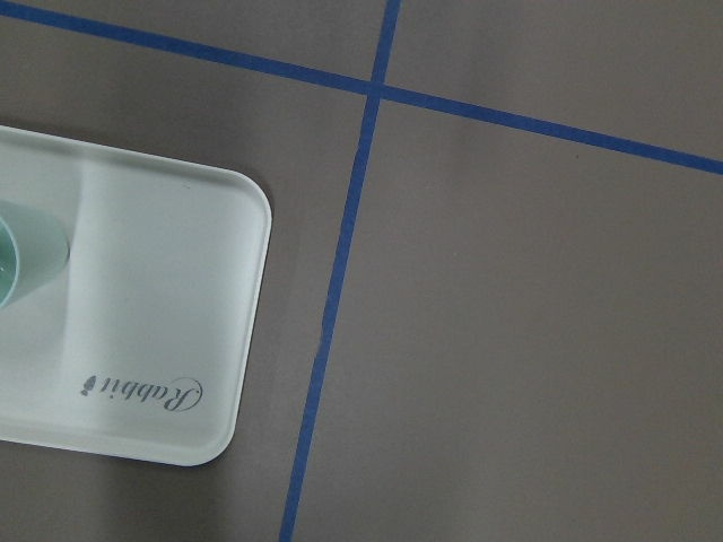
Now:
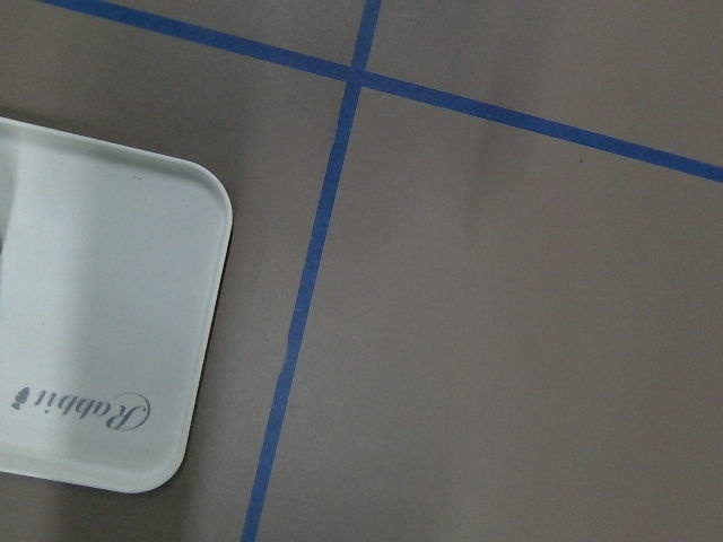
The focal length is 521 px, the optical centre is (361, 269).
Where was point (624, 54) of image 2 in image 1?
[611, 62]
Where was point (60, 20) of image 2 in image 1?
[115, 51]
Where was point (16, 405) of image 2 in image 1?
[84, 392]
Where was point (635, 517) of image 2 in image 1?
[637, 476]
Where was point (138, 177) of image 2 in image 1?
[187, 186]
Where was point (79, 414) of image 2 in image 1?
[140, 398]
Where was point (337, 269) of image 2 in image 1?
[363, 261]
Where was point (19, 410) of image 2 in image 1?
[87, 396]
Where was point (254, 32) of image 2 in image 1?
[285, 54]
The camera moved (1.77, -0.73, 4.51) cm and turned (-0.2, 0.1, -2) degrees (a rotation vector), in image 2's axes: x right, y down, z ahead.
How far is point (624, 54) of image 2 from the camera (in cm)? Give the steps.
Same point in image 1: (611, 62)
Lens distortion: small
Without the rotation = (611, 62) rotated by (0.2, -0.1, 2) degrees = (617, 69)
Shift in y = 69 - 54 = 15 px
Pixels from centre = 69 - 269 = -200 px
Depth = (focal length · move down - pixels from centre · move ahead) / shift = (521 · (-0.73) - (-200) · 4.51) / 15 = (-380.33 - (-902)) / 15 = 521.67 / 15 = 34.8 cm
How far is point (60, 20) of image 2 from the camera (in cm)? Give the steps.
Same point in image 1: (115, 51)
Lens distortion: small
Without the rotation = (115, 51) rotated by (0.2, -0.1, 2) degrees = (121, 40)
Shift in x = 121 - 60 = 61 px
Pixels from centre = 121 - 361 = -240 px
Depth = (focal length · move right - pixels from centre · move ahead) / shift = (521 · 1.77 - (-240) · 4.51) / 61 = (922.17 - (-1082.4)) / 61 = 2004.57 / 61 = 32.9 cm
